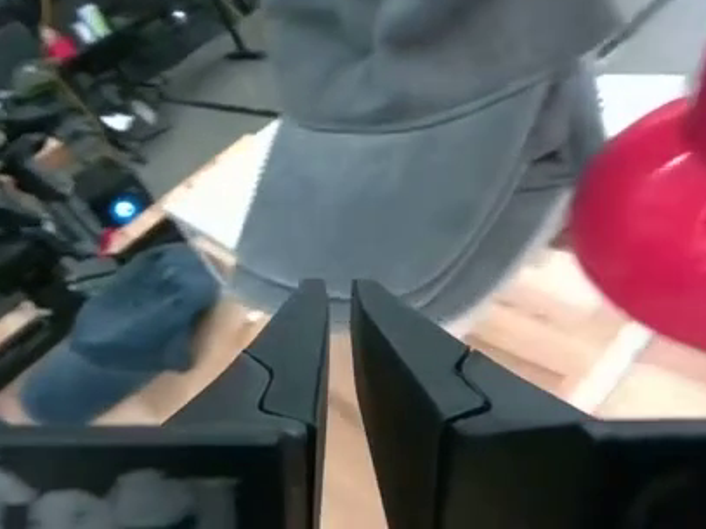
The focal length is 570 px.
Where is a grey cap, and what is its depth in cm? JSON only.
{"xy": [439, 11], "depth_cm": 24.4}
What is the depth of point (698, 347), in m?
0.219
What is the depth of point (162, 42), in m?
5.027
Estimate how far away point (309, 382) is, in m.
0.066
